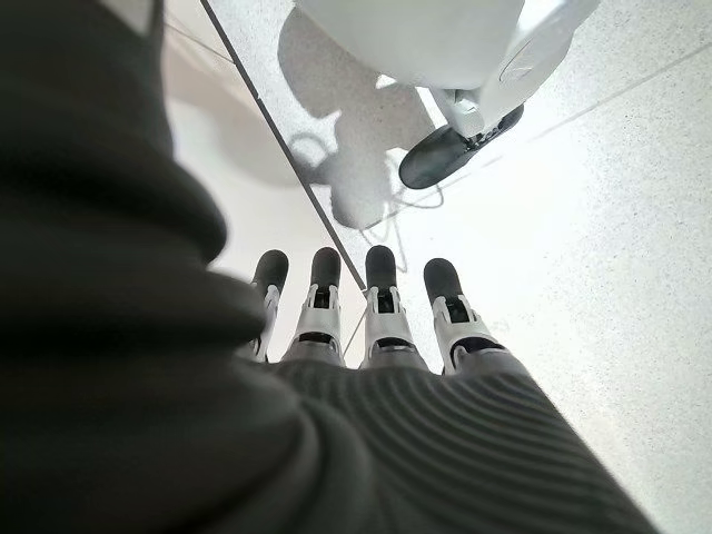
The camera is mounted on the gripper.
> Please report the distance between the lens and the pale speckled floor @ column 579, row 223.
~46.8 centimetres
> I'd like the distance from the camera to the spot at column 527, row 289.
~51.0 centimetres
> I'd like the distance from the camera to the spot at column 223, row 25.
~54.4 centimetres
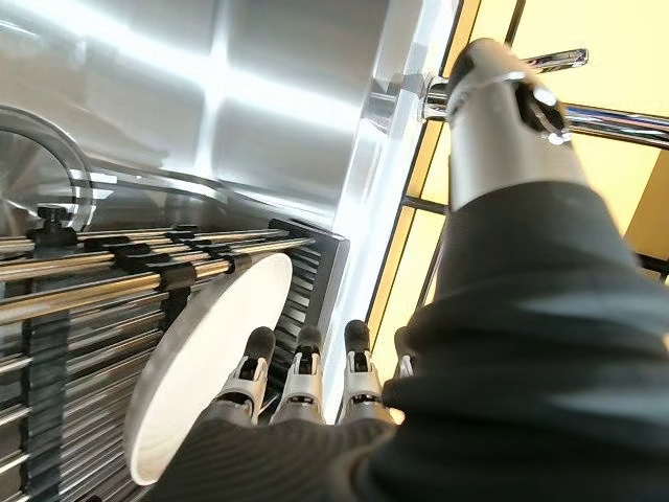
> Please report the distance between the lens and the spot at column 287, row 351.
~33.1 centimetres
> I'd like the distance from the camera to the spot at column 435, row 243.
~41.1 centimetres
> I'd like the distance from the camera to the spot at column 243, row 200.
~34.9 centimetres
